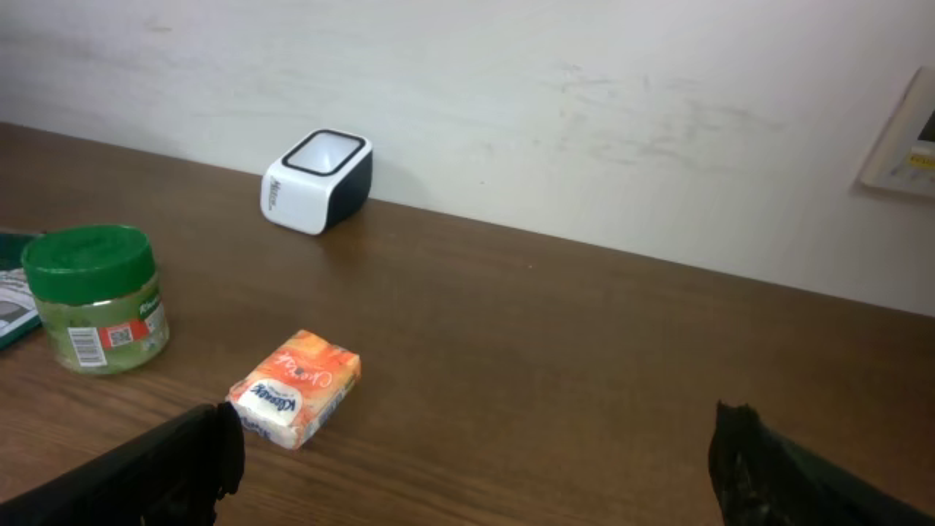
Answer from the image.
gap fingertips the orange packet: 230 millimetres.
